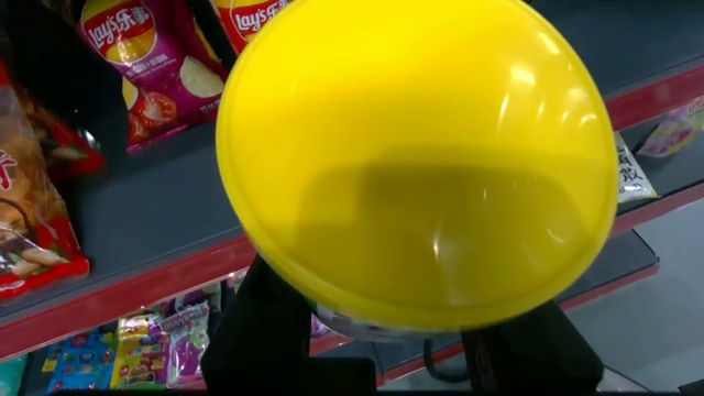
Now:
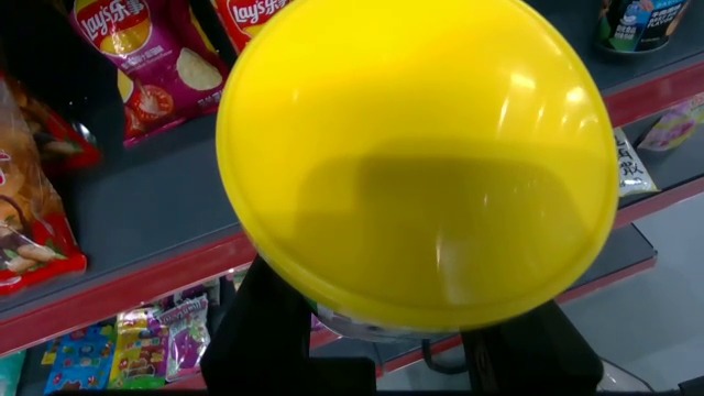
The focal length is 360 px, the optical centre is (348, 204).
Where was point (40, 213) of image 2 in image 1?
[44, 218]
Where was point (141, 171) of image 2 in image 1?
[144, 176]
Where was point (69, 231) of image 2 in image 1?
[73, 235]
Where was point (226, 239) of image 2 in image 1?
[226, 243]
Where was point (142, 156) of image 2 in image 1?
[145, 162]
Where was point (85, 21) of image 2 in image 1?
[92, 30]
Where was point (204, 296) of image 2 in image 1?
[205, 303]
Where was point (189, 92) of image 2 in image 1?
[192, 99]
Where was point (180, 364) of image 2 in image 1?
[181, 371]
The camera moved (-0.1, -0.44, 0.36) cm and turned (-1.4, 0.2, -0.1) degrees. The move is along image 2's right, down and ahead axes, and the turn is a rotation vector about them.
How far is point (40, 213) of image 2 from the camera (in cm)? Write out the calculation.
In image 1: (44, 218)
Lens distortion: small
Without the rotation = (44, 218) rotated by (1.4, -0.2, 0.1) degrees = (42, 209)
Shift in y = 209 - 213 = -4 px, too small to triangulate
Depth ≈ 35.6 cm
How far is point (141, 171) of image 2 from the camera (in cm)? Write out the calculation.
In image 1: (144, 176)
Lens distortion: small
Without the rotation = (144, 176) rotated by (1.4, -0.2, 0.1) degrees = (142, 167)
Shift in y = 167 - 171 = -4 px, too small to triangulate
Depth ≈ 40.9 cm
